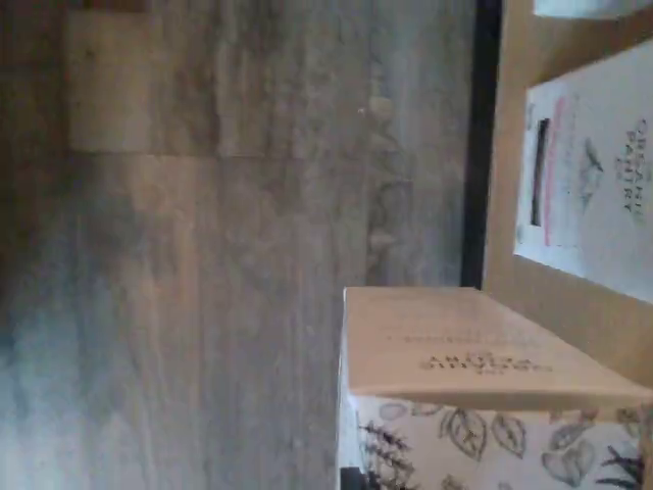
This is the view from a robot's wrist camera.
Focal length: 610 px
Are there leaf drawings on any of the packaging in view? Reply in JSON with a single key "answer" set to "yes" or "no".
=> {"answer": "yes"}
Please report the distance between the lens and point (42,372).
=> 515 mm.
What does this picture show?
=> A view down over a grey-brown wood-look floor, with a printed box at the bottom and more white packaging on a tan surface along the right side.
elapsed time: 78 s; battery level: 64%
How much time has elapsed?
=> 78 s
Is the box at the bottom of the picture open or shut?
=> Shut
